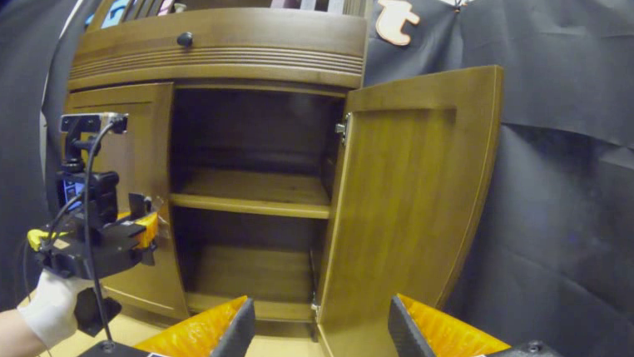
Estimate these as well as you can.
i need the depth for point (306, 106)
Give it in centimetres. 71.8 centimetres
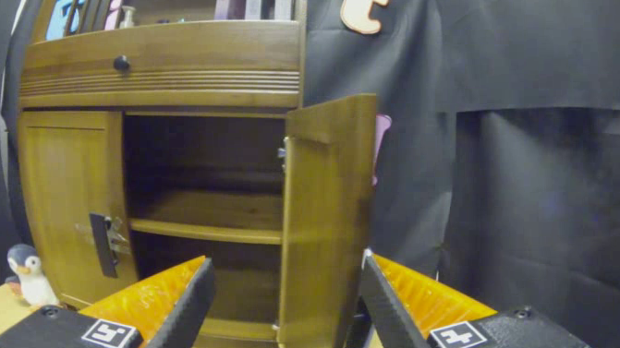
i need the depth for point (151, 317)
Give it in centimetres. 8.8 centimetres
